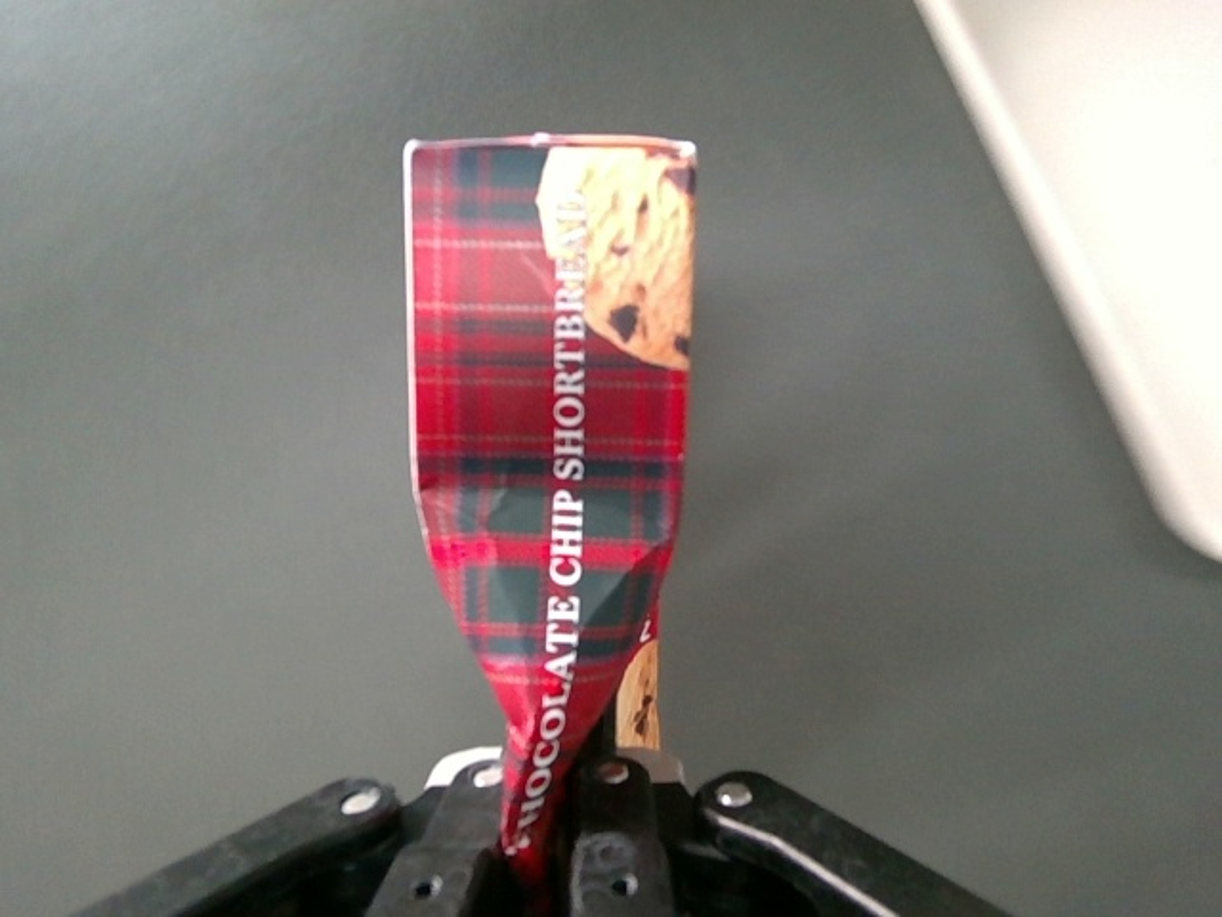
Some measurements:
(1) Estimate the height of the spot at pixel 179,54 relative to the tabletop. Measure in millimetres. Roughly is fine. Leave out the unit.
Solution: 0
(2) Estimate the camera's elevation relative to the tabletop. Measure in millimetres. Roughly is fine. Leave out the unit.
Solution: 247
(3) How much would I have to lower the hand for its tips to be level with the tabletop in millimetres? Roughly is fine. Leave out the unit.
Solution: 89
